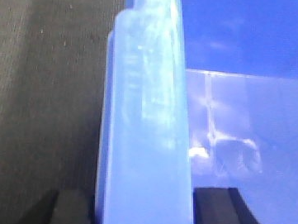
The distance from the camera to the spot at pixel (89, 187) is 30 cm.
The camera's distance to the spot at pixel (289, 63) comes out to 33 cm.
From the viewpoint of this photo, the spot at pixel (34, 199) is 29 cm away.
From the lens, the spot at pixel (202, 216) is about 9 cm away.
The camera is separated from the spot at pixel (204, 212) by 9 cm.
